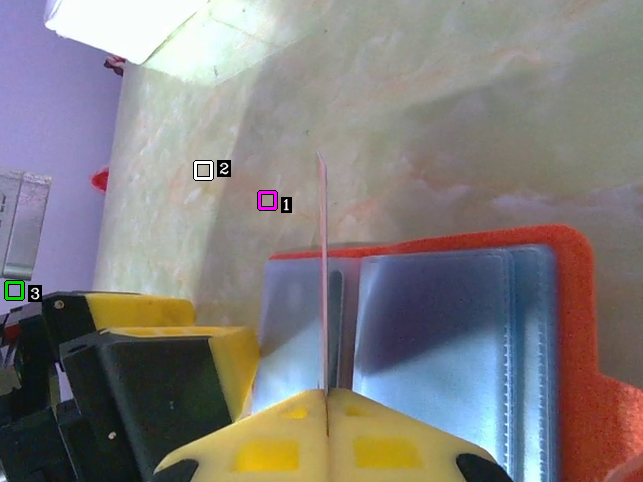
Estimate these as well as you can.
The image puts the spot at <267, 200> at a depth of 8.6 inches.
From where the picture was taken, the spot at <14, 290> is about 21.7 inches away.
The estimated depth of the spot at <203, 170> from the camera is 11.4 inches.
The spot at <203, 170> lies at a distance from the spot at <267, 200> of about 3.7 inches.
